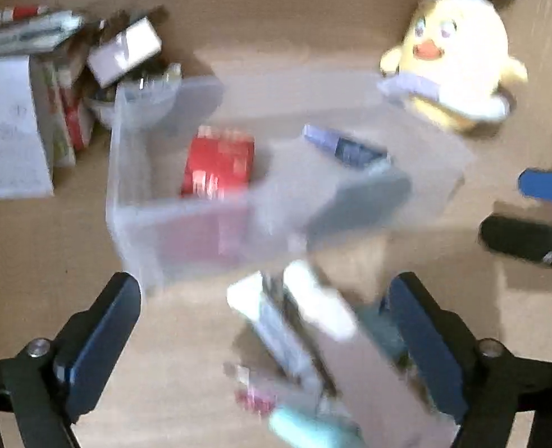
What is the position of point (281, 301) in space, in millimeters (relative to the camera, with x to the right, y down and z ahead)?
(3, 51, 223)

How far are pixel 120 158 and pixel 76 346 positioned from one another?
0.152 meters

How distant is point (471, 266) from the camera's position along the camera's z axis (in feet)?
0.826

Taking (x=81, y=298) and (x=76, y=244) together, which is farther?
(x=76, y=244)

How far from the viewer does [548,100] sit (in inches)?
12.02

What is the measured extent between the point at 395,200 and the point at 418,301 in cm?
15.4

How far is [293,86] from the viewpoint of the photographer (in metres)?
0.312

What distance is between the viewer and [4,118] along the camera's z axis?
0.688 ft

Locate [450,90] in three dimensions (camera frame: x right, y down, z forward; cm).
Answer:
(18.9, -13.8, 31.6)

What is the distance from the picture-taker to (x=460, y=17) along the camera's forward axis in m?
0.300

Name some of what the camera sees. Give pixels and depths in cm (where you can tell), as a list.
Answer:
- clear plastic bin (119, 169)
- red packet (218, 163): 28.0 cm
- purple cap (325, 138): 33.7 cm

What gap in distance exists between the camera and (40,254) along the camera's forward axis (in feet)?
0.741

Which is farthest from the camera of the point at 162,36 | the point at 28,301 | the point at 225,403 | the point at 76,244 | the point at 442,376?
the point at 162,36

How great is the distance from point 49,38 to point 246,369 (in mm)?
290

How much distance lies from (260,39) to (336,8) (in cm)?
10.8

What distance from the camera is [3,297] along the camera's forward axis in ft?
0.633

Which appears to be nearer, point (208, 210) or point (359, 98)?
point (208, 210)

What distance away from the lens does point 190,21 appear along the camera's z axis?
13.29 inches
